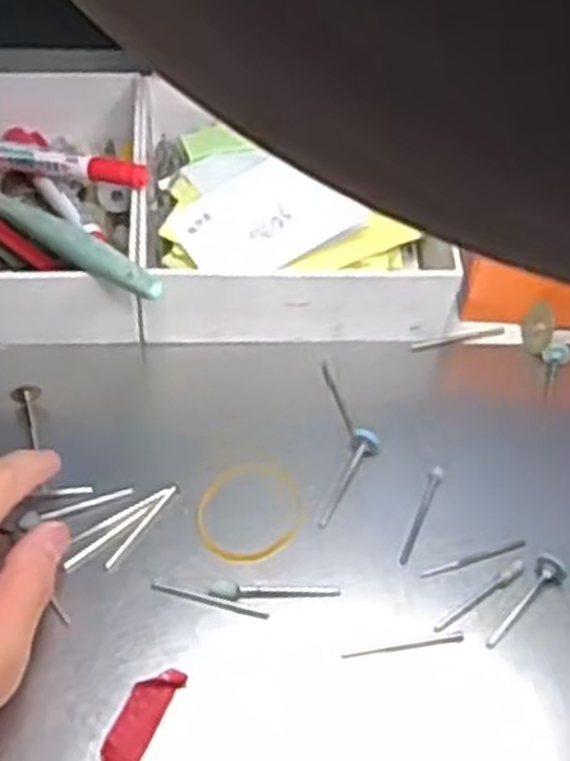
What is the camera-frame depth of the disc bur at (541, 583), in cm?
35.4
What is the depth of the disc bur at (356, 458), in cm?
38.2
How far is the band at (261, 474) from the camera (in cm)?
37.6
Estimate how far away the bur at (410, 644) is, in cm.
34.9
